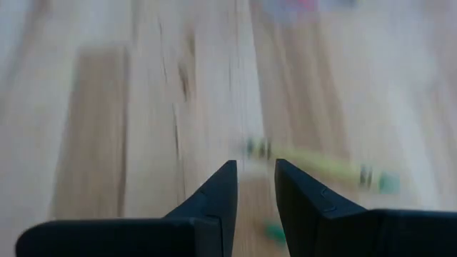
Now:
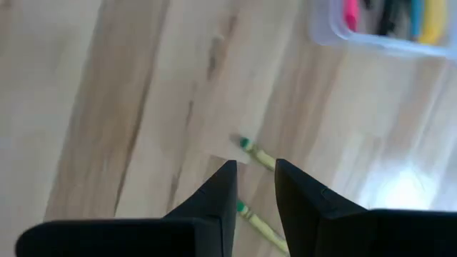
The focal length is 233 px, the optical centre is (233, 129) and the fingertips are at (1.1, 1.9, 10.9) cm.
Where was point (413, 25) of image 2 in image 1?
out of view
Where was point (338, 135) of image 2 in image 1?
[369, 100]
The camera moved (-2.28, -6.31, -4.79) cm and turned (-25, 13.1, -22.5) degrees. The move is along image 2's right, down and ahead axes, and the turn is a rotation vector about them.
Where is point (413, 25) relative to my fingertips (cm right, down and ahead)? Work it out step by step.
In image 1: out of view, so can't triangulate
Estimated depth ≈ 18.9 cm
Right of the camera ≈ 14.8 cm
Down from the camera ≈ -8.6 cm
From the fingertips = (right, down, depth) - fingertips = (14.8, -8.6, 18.9) - (1.1, 1.9, 10.9) = (13.7, -10.5, 8.0) cm
Would closing now pinch that exact spot? no
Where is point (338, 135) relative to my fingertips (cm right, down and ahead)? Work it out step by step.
In image 1: (369, 100)
Lens distortion: small
Corrected for the turn = (369, 100) rotated by (25, -13.1, 22.5) degrees = (336, 44)
Shift in y = 44 - 135 = -91 px
Pixels from centre = 44 - 129 = -85 px
Depth = (focal length * move down - pixels from centre * move ahead) / shift = (233 * (-6.31) - (-85) * (-4.79)) / (-91) = (-1470.23 - 407.15) / (-91) = -1877.38 / (-91) = 20.6 cm
Right of the camera = (x - centre x) * depth / focal length = (338 - 233) * 20.6 / 233 = 9.3 cm
Down from the camera = (y - centre y) * depth / focal length = (135 - 129) * 20.6 / 233 = 0.5 cm
From the fingertips = (right, down, depth) - fingertips = (9.3, 0.5, 20.6) - (1.1, 1.9, 10.9) = (8.2, -1.4, 9.7) cm
Would closing now pinch that exact spot? no
